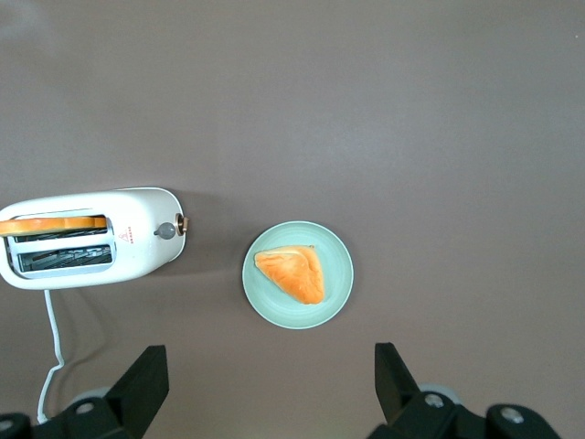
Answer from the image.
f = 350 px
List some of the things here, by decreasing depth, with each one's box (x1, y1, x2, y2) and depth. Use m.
light green plate: [242, 221, 354, 329]; 0.654 m
bread slice: [254, 245, 324, 305]; 0.615 m
white toaster: [0, 187, 188, 290]; 0.485 m
bread slice: [0, 217, 107, 237]; 0.414 m

